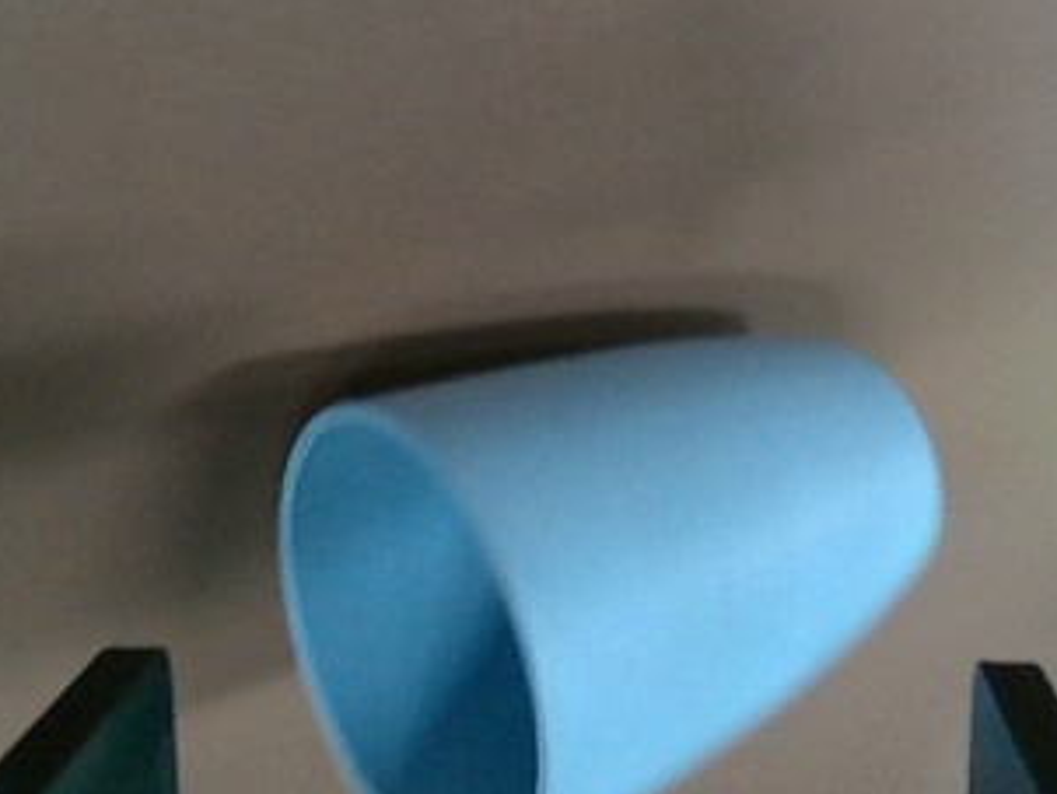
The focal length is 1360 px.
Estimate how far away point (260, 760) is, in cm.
25.1
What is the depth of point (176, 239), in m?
0.182
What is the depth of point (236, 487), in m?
0.210
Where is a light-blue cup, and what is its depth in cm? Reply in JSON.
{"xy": [565, 575], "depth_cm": 16.9}
